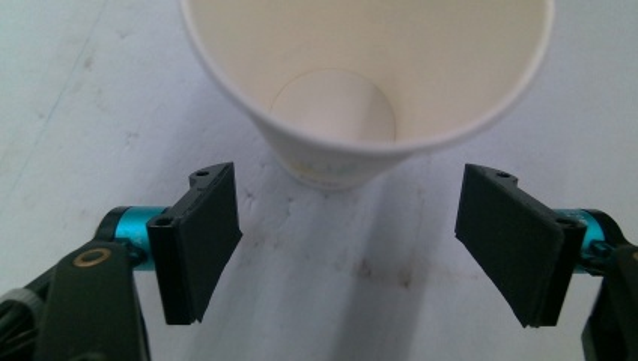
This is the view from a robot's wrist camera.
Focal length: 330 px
Query: Estimate the camera's range to the spot at pixel (252, 182). [mm] Answer in a sentence.
Result: The distance from the camera to the spot at pixel (252, 182) is 134 mm.
Query: What's the depth to the spot at pixel (340, 60) in mm? Answer in a sentence.
Result: The photo places the spot at pixel (340, 60) at a depth of 144 mm.
Query: distance camera the spot at pixel (376, 295)
[mm] Answer in a sentence.
Result: Along the camera's viewing axis, the spot at pixel (376, 295) is 127 mm out.
Query: quick q: the spot at pixel (148, 83) under 250 mm from the cam?
Result: yes
